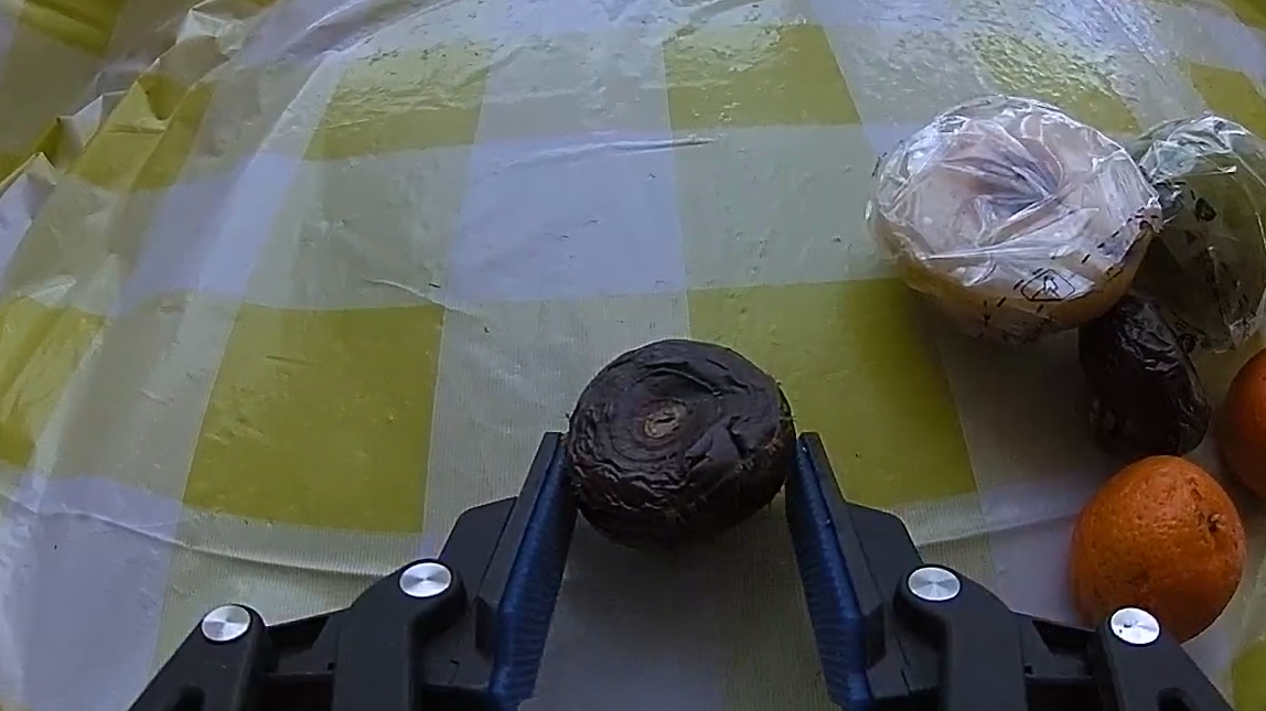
> Between the larger orange at <1160, 538> and the dark fruit at <682, 439>, what's the distance (centimeters)? A rough figure will do. Number only.
9
> Teleop here, how wide is the dark fruit at <682, 439> so I can set the jaws (centimeters)? A rough figure will do. Number only.
4
> Range to the larger orange at <1160, 538> (centimeters)? A rough figure will do. Number only.
9
> What's the depth of the yellow checked plastic cloth in this frame (centimeters)? A rough figure will do. Number only.
22
